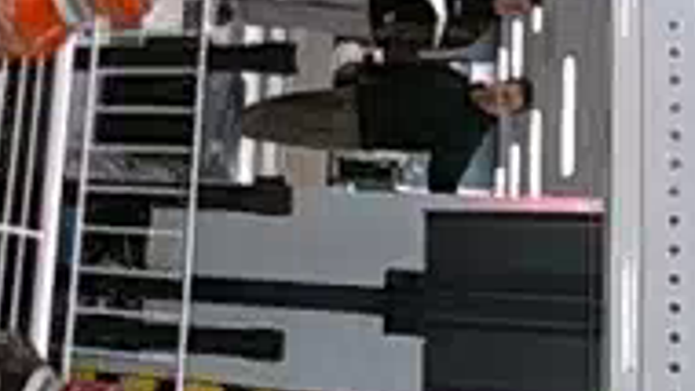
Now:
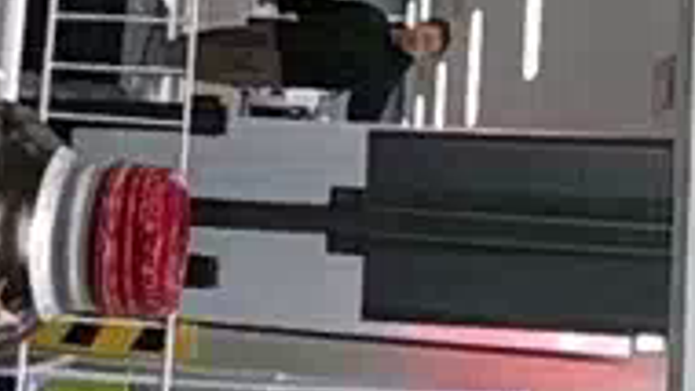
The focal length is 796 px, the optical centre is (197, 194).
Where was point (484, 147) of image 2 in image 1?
[536, 228]
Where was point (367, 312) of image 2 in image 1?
[429, 388]
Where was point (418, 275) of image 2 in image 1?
[475, 355]
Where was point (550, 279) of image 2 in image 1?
hidden
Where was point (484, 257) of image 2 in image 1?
[540, 333]
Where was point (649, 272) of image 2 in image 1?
out of view
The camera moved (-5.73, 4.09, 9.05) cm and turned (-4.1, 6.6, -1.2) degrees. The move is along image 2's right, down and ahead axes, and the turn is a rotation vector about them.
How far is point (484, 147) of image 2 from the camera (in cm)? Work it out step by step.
Match in image 1: (536, 228)
Lens distortion: small
With the camera's turn undone = (536, 228) rotated by (4.1, -6.6, 1.2) degrees = (432, 177)
Parallax in x = 432 − 484 = -52 px
Pixels from centre = 432 − 197 = 235 px
Depth = (focal length × move right − pixels from centre × move ahead) / parallax = (796 × (-5.73) − 235 × 9.05) / (-52) = (-4561.08 − 2126.75) / (-52) = -6687.83 / (-52) = 128.6 cm
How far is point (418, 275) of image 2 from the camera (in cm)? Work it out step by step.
Match in image 1: (475, 355)
Lens distortion: small
With the camera's turn undone = (475, 355) rotated by (4.1, -6.6, 1.2) degrees = (370, 297)
Parallax in x = 370 − 418 = -48 px
Pixels from centre = 370 − 197 = 173 px
Depth = (focal length × move right − pixels from centre × move ahead) / parallax = (796 × (-5.73) − 173 × 9.05) / (-48) = (-4561.08 − 1565.65) / (-48) = -6126.73 / (-48) = 127.6 cm
